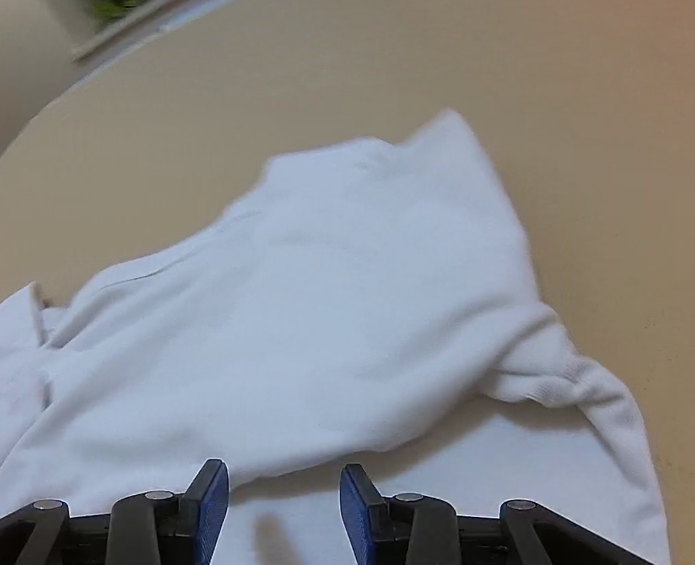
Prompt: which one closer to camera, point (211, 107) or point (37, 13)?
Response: point (211, 107)

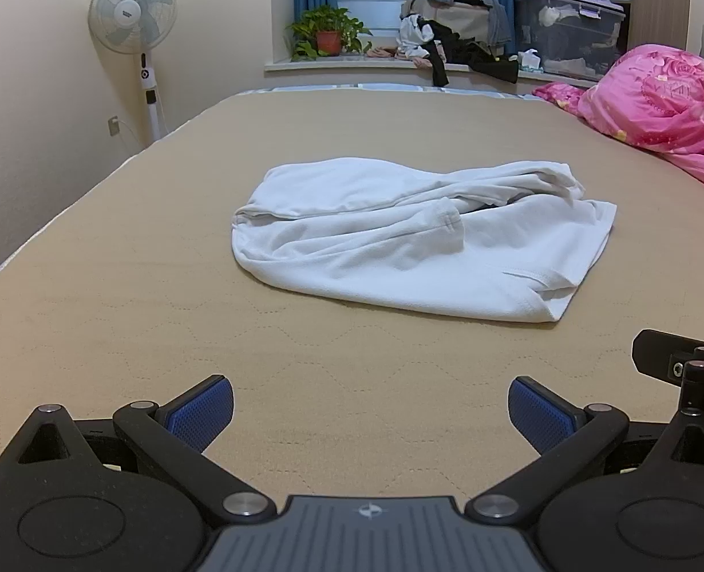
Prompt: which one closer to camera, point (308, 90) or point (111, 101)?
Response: point (308, 90)

